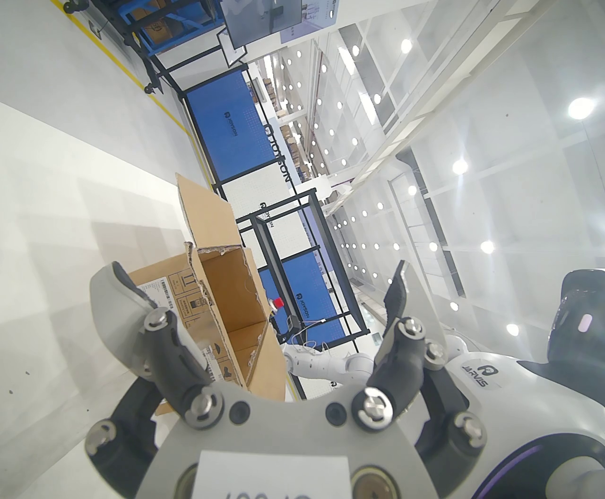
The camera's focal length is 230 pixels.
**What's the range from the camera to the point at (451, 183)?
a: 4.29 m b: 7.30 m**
a

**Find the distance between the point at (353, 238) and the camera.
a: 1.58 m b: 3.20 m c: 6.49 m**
c

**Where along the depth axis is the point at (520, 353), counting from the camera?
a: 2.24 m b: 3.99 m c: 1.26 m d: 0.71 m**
b

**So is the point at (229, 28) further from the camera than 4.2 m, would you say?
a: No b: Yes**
a

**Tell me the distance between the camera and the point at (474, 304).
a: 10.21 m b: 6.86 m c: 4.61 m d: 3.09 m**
c

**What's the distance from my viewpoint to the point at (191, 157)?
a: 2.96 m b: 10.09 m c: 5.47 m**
a

